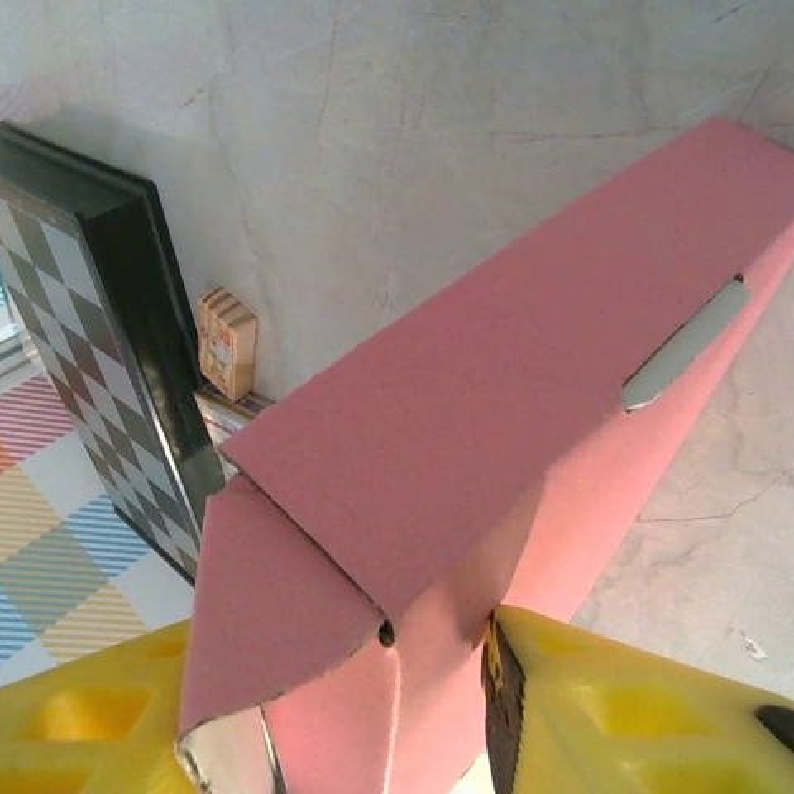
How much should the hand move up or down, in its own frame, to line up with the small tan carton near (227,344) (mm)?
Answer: Down 45 millimetres
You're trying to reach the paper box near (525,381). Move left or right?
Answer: Right
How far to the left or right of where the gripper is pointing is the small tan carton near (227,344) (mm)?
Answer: Left 63 millimetres
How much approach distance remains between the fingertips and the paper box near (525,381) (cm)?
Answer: 1.2 centimetres
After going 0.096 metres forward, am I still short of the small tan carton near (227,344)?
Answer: Yep
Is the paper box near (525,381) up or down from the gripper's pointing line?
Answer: Up
